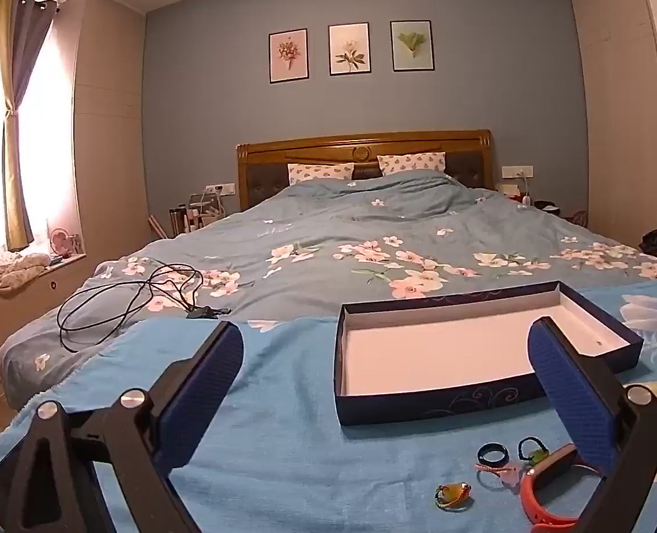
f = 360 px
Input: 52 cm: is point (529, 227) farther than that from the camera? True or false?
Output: True
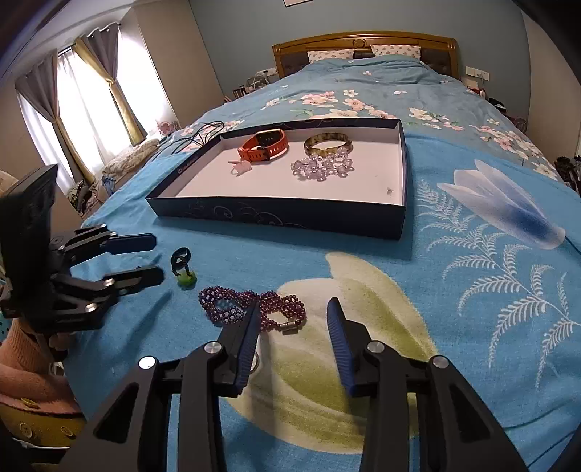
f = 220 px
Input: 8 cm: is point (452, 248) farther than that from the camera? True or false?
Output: True
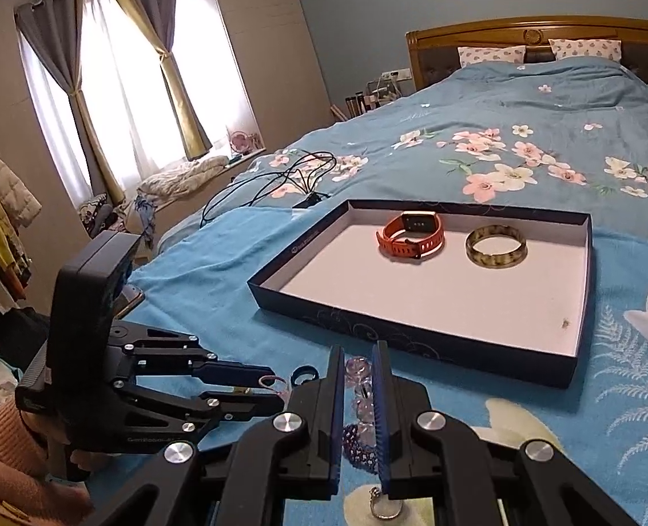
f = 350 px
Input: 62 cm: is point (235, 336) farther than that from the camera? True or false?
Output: False
